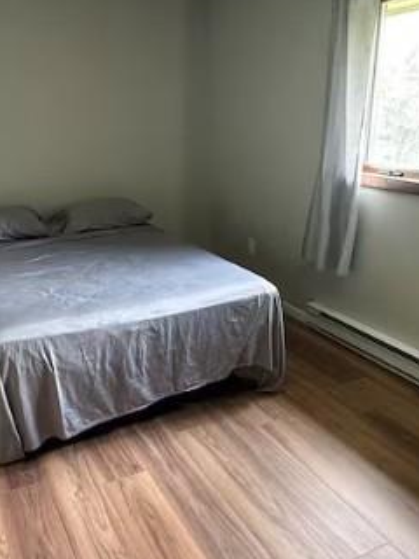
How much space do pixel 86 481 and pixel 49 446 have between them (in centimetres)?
29

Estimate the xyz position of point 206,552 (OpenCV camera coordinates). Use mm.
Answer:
(-19, 871, 1708)

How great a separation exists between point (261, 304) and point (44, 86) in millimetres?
2188

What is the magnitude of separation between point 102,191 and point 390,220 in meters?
2.05

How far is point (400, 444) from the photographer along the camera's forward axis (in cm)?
228

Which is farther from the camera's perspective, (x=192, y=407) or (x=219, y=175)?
(x=219, y=175)

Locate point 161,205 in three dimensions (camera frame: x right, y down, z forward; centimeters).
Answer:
(-40, -60, 407)

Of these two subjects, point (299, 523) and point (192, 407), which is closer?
point (299, 523)

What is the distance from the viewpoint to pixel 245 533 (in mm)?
1795

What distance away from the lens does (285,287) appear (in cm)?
362

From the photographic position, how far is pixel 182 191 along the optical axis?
163 inches

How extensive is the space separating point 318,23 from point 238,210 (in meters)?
1.39

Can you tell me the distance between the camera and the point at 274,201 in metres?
3.56

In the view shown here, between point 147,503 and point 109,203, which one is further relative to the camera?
point 109,203

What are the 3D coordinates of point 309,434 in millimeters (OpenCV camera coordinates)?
(419, 662, 2335)

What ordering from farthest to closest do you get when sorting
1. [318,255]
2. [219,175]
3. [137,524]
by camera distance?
[219,175] → [318,255] → [137,524]

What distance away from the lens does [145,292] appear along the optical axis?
94.1 inches

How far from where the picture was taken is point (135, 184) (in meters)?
3.93

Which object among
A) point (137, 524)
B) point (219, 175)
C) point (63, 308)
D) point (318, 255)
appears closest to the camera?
point (137, 524)

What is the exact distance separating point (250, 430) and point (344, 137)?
1593 mm

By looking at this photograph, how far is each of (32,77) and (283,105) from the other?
1675mm

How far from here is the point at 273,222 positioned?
142 inches

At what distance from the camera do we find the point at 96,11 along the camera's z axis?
3.47m
